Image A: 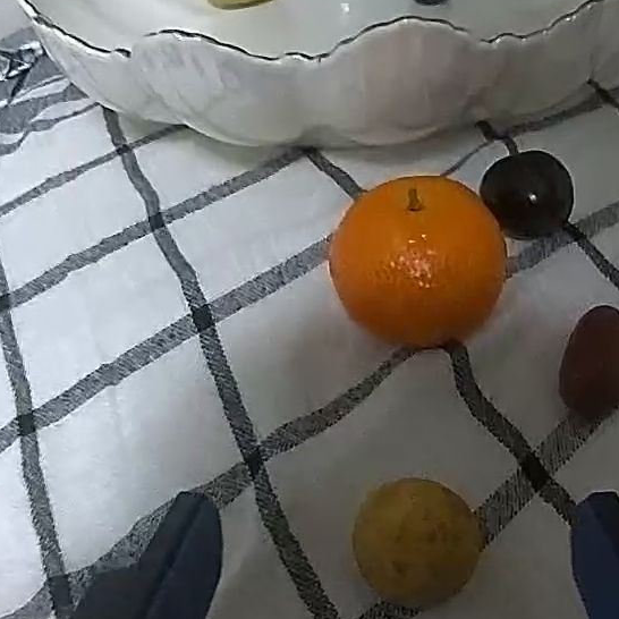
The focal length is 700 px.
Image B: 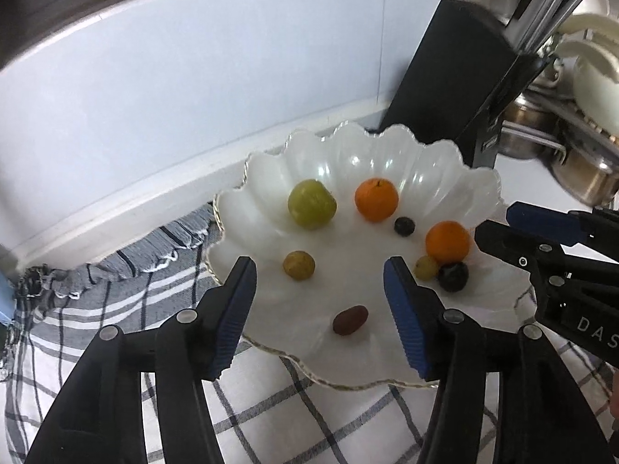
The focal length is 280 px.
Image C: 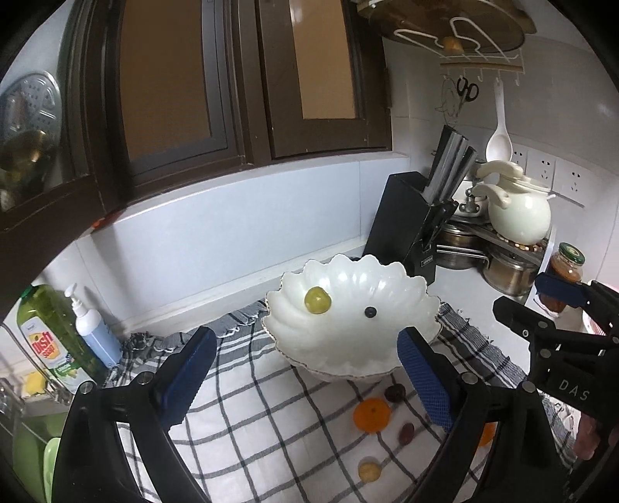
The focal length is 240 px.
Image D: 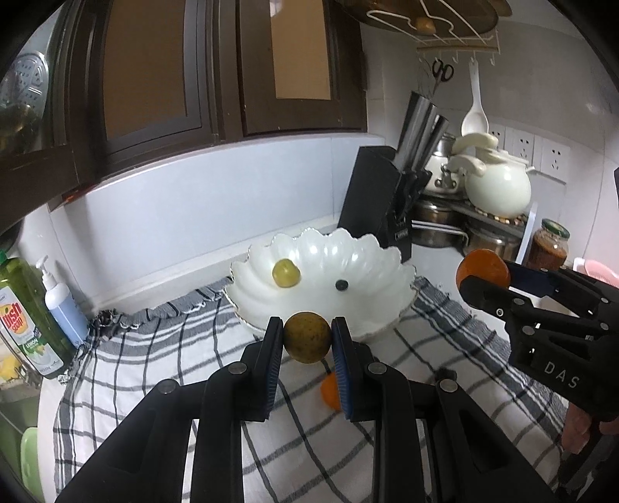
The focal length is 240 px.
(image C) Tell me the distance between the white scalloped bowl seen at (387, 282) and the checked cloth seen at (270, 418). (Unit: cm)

distance from the white scalloped bowl seen at (387, 282) to the checked cloth seen at (270, 418) is roughly 31.9 centimetres

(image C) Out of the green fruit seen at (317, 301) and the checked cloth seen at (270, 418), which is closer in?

Of the green fruit seen at (317, 301) and the checked cloth seen at (270, 418), nearest the camera position is the checked cloth.

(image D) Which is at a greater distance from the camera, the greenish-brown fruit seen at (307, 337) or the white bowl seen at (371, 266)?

Between the greenish-brown fruit seen at (307, 337) and the white bowl seen at (371, 266), the more distant from the lens is the white bowl.

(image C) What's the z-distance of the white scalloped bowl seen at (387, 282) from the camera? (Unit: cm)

The white scalloped bowl seen at (387, 282) has a depth from the camera of 44.5 centimetres.

